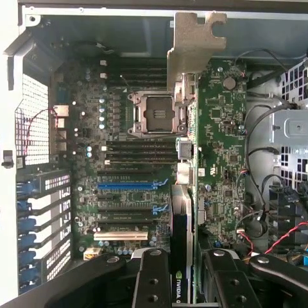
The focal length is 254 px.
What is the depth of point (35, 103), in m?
0.332
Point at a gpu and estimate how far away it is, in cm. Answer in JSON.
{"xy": [181, 240], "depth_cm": 12.5}
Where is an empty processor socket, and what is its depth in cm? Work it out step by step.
Location: (149, 111)
Edge pixels: (157, 91), (157, 136)
Size in the image = 136 − 91 = 45 px
Physical size ≈ 7.2 cm
Distance = focal length × physical size ÷ size in the image = 254 × 7.2 ÷ 45 = 40.6 cm
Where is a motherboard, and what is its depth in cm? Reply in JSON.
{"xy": [127, 129], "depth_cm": 41.0}
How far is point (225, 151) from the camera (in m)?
0.418
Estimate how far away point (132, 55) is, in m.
0.404
